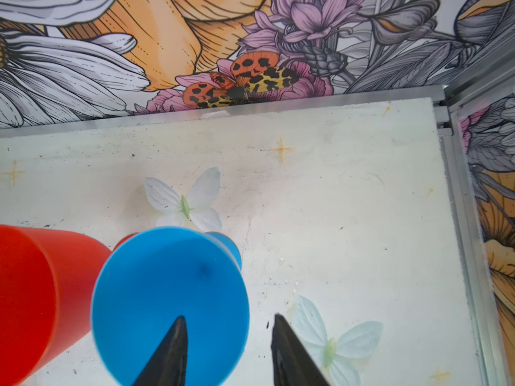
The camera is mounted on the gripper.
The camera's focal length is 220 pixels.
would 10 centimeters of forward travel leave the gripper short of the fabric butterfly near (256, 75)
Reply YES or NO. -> YES
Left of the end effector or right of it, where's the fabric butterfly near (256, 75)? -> Right
